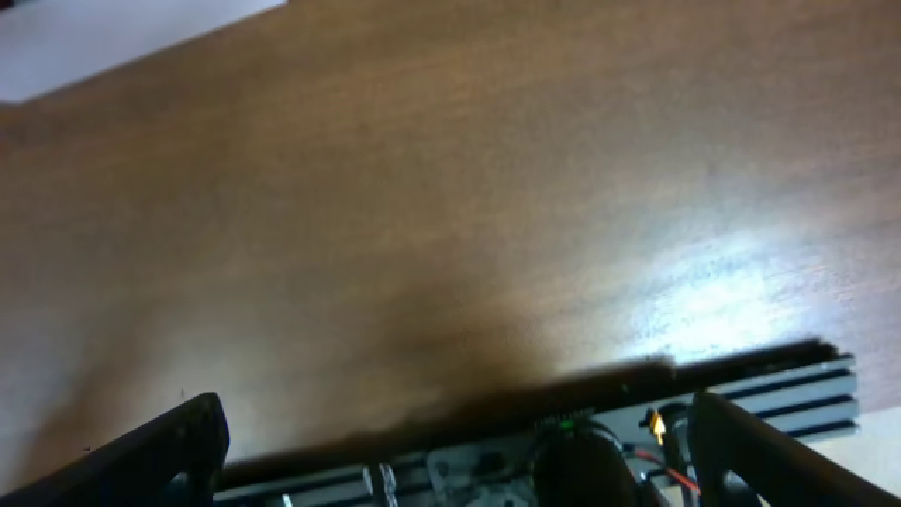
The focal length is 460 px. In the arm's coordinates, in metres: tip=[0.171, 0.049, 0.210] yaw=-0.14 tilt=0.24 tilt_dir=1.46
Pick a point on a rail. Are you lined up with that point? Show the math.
Rail: pixel (760, 395)
Where the gripper would land: (450, 241)
Offset right in the picture ≈ 0.212 m
Offset up in the picture ≈ -0.102 m
Picture right, in the arm's axes = (cos(yaw), sin(yaw)) = (cos(-0.14), sin(-0.14)) = (0.990, -0.140)
Picture up, in the arm's axes = (-sin(yaw), cos(yaw)) = (0.140, 0.990)
Move = offset right * picture right + offset up * picture up = 0.212 * (0.990, -0.140) + (-0.102) * (0.140, 0.990) = (0.196, -0.131) m
Goal = tip + move = (0.171, 0.049) + (0.196, -0.131) = (0.367, -0.082) m
Distance to move = sqrt(0.196^2 + (-0.131)^2) = 0.236 m
Lined up (within 0.02 m)? 0.236 >= 0.02, so no
